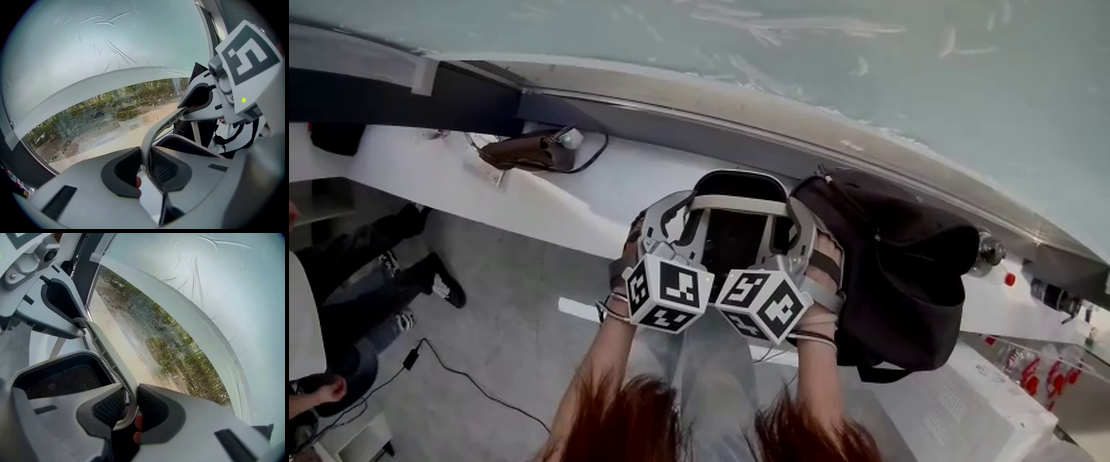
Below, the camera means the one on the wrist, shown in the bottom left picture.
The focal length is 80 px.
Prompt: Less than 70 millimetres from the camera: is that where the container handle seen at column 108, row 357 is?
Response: no

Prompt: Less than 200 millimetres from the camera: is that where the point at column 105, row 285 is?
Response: no

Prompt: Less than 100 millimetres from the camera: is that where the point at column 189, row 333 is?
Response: no

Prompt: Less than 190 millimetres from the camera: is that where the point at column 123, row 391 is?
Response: yes

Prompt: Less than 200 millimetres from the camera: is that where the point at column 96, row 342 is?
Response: yes

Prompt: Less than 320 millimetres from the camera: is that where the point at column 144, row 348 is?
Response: no

